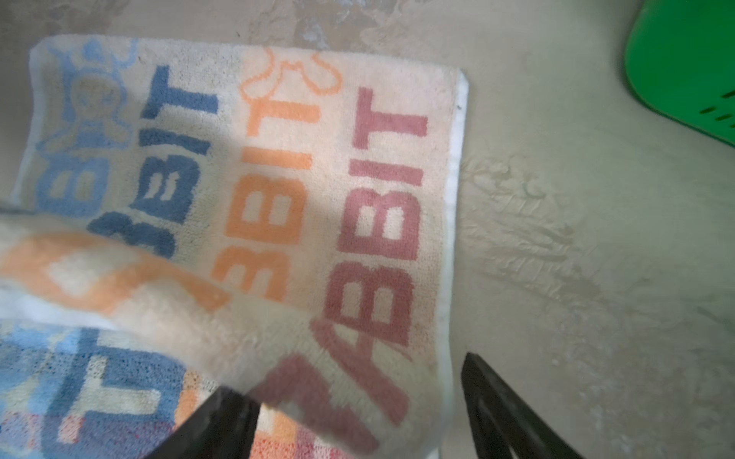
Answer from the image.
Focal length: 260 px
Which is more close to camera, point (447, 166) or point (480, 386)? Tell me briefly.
Point (480, 386).
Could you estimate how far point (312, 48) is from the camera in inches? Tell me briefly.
It's 6.6 inches away.
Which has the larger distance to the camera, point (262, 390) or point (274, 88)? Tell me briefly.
Point (274, 88) is the farther one.
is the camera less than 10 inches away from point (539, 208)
Yes
